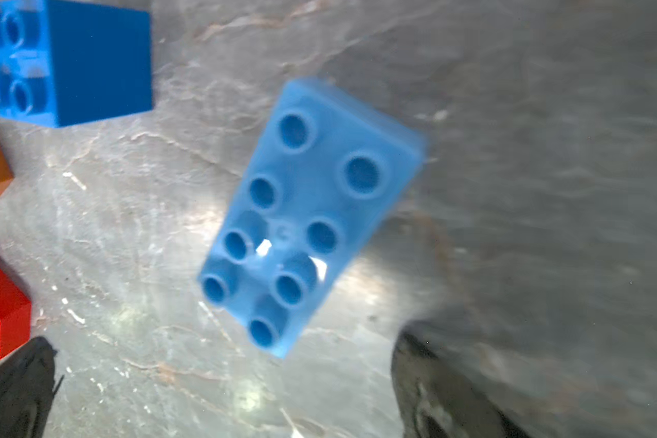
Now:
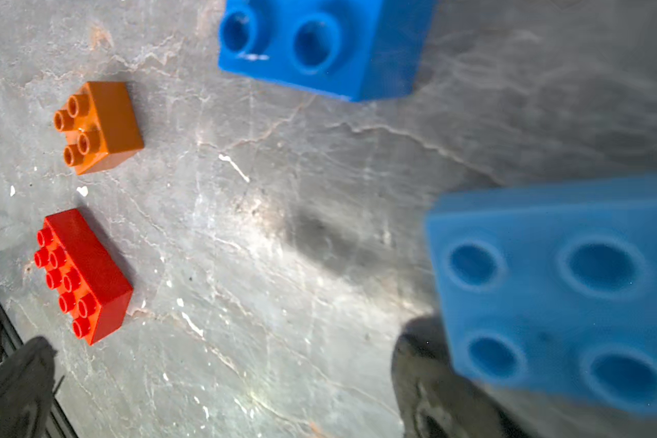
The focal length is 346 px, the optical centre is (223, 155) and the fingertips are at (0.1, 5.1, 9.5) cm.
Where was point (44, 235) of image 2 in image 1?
out of view
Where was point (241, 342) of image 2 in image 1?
[108, 318]
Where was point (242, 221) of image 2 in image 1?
[88, 221]
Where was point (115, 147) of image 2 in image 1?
out of view
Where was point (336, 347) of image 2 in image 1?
[160, 299]
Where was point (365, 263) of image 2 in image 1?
[159, 231]
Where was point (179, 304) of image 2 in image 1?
[64, 303]
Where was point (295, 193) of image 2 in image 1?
[112, 190]
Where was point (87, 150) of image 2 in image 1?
out of view
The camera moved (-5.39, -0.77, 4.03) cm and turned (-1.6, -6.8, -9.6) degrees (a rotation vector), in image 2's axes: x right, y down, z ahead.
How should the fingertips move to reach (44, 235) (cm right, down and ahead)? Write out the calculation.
Same point in image 1: out of view, so can't triangulate
Estimated depth ~ 19.2 cm
Right of the camera ~ -9.9 cm
Down from the camera ~ 4.1 cm
Offset = (right, down, depth) - fingertips = (-9.9, 4.1, 19.2) - (0.1, 5.1, 9.5) = (-10.0, -1.0, 9.7) cm
Is that point where the fingertips would close? no
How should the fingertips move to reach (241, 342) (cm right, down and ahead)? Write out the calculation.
Same point in image 1: (108, 318)
Lens distortion: small
Without the rotation = (108, 318) rotated by (1.6, 6.8, 9.6) degrees = (130, 284)
Disparity in x = 130 - 241 = -111 px
Pixels from centre = 130 - 223 = -93 px
Depth = (focal length * move right - pixels from centre * move ahead) / disparity = (346 * (-5.39) - (-93) * 4.03) / (-111) = (-1864.94 - (-374.79)) / (-111) = -1490.15 / (-111) = 13.4 cm
Right of the camera ~ 0.7 cm
Down from the camera ~ 6.8 cm
Offset = (right, down, depth) - fingertips = (0.7, 6.8, 13.4) - (0.1, 5.1, 9.5) = (0.6, 1.7, 3.9) cm
Is that point where the fingertips would close? no
